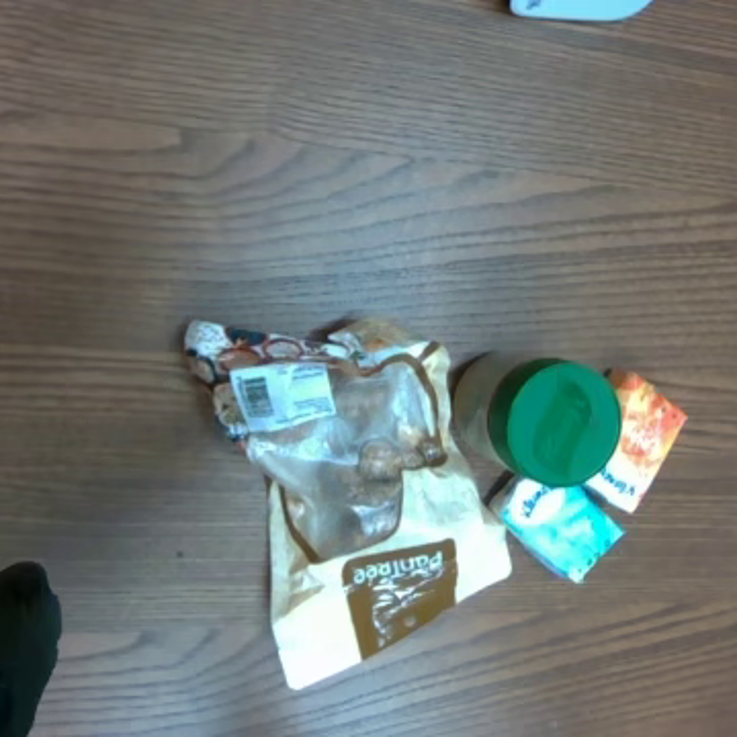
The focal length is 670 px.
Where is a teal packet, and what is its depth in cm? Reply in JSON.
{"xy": [559, 523], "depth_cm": 40.7}
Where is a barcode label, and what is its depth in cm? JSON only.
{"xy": [281, 389], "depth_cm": 34.6}
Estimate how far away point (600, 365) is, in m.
0.438
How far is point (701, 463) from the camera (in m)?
0.465
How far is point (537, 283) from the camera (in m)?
0.422
